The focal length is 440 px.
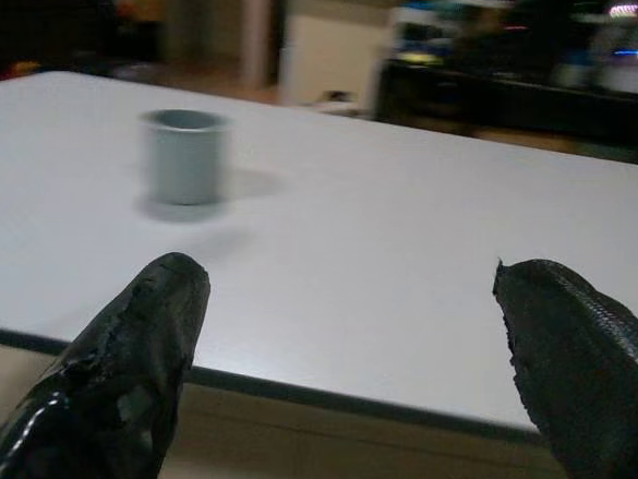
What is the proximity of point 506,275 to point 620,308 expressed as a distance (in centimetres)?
2.6

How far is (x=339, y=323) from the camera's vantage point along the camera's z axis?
297 mm

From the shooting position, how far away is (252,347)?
0.880ft

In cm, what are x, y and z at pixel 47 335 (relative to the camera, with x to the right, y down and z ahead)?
(-15.9, 5.6, 25.7)

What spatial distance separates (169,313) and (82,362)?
0.02m

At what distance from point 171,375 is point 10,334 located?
0.23m

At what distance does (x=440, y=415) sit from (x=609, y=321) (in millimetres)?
193

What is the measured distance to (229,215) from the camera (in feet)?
1.35

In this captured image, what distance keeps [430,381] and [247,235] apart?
7.85 inches

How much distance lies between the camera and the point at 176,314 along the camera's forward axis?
83 millimetres

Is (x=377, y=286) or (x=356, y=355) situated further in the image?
(x=377, y=286)

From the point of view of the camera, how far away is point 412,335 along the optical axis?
0.29 meters

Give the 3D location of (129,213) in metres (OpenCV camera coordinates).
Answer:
(-0.170, -0.023, 0.394)

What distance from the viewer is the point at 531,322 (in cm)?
8.6

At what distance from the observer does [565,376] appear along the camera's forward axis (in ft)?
0.25

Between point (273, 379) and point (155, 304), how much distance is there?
185 mm

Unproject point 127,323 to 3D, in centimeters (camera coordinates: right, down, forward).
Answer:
(-3.0, 1.3, 6.8)

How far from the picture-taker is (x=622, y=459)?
0.06 metres

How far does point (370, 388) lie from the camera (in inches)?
9.92

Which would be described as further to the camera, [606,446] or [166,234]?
[166,234]

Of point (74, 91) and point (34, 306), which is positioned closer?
point (34, 306)

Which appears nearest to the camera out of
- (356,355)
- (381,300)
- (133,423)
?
(133,423)

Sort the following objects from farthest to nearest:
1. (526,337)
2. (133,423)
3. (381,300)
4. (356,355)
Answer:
1. (381,300)
2. (356,355)
3. (526,337)
4. (133,423)
